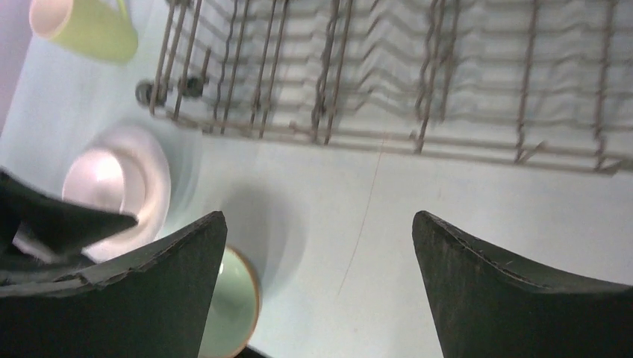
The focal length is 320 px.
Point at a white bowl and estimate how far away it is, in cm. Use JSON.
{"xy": [104, 182], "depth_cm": 41.6}
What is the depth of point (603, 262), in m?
0.270
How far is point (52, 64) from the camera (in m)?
0.546
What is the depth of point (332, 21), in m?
0.376
